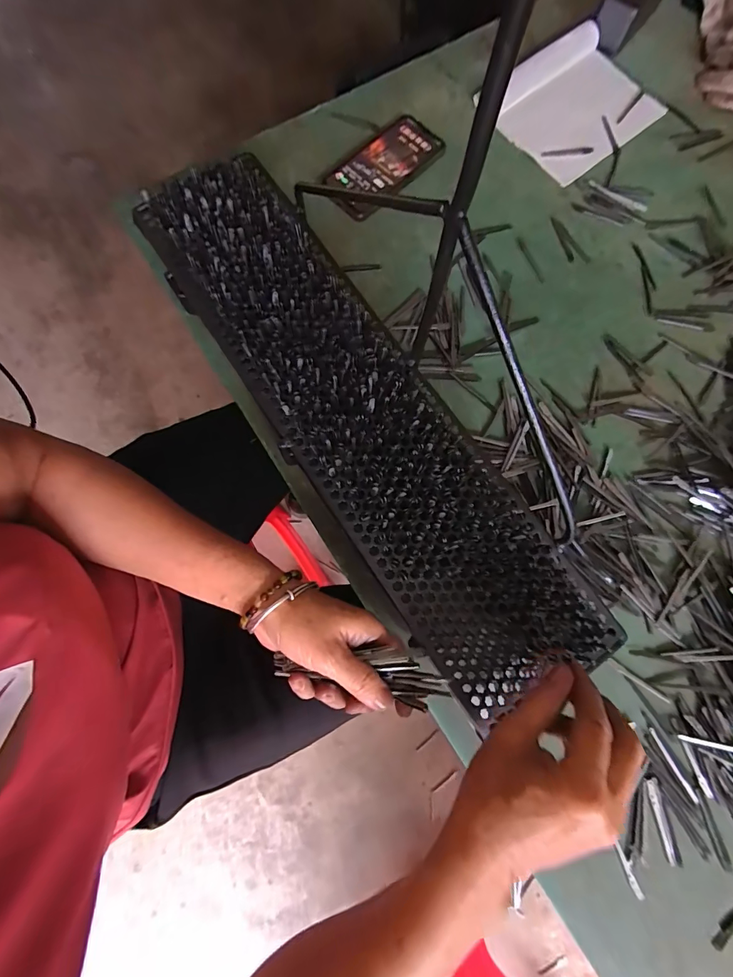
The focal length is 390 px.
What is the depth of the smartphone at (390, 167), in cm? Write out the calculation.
Edge pixels: (336, 204), (429, 130)
Actual size across the line of sight ≈ 14.7 cm
Apparent size = sqrt((429 - 336)^2 + (204 - 130)^2) = 119 px
Depth = focal length * actual size / apparent size = 390 * 14.7 / 119 = 48.2 cm
